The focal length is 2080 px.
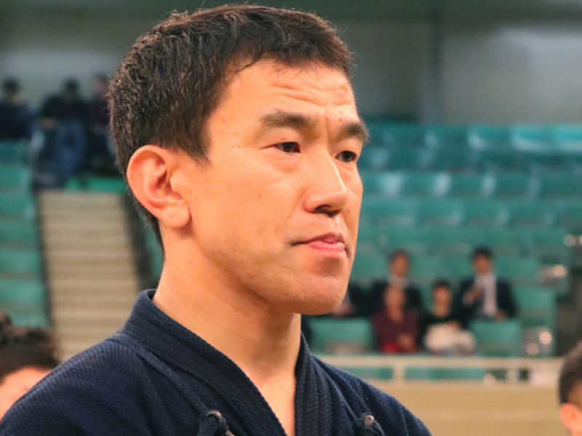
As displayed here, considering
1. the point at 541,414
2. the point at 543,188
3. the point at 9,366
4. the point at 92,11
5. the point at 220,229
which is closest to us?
the point at 220,229

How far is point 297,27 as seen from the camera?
94.7 inches

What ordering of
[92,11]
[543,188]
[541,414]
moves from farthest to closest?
[92,11] → [543,188] → [541,414]

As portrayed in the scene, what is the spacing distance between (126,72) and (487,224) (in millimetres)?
14370

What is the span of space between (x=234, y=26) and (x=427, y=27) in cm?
2473

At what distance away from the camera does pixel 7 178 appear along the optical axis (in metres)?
17.9

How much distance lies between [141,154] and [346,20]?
963 inches

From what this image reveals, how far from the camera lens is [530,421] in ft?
37.5

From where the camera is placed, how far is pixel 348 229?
7.50 ft

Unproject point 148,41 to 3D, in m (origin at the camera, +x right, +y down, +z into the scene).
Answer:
(-0.17, -0.21, 2.42)

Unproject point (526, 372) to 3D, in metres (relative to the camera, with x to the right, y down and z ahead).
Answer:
(1.41, 0.92, 12.42)

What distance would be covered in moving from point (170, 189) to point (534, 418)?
9.30 metres

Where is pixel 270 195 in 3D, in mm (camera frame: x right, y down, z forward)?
(-22, -24, 2211)

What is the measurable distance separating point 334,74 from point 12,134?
715 inches

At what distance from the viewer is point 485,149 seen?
21138mm

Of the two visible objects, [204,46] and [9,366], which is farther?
[9,366]

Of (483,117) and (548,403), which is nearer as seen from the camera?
(548,403)

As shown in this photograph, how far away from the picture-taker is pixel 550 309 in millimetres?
14068

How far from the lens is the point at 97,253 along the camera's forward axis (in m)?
17.2

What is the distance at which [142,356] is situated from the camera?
7.36 ft

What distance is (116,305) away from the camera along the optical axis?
50.9 ft

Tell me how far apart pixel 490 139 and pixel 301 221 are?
20.5 metres

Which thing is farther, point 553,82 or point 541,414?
point 553,82
